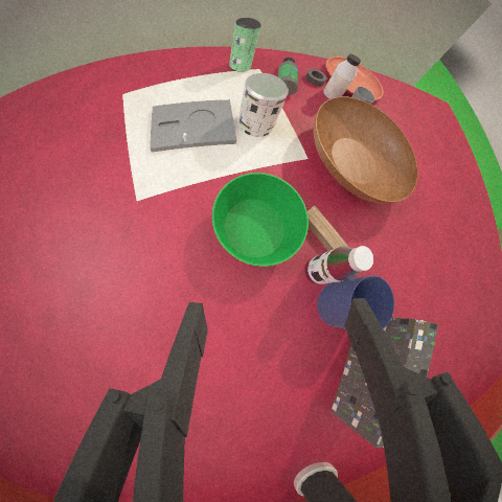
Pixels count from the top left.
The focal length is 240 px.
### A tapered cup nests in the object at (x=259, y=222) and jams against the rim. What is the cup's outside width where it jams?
0.14 m

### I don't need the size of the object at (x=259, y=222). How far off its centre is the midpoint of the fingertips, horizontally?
0.13 m

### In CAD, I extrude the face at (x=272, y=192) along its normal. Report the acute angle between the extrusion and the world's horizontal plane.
21°

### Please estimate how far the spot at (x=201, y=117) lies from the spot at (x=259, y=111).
0.13 m

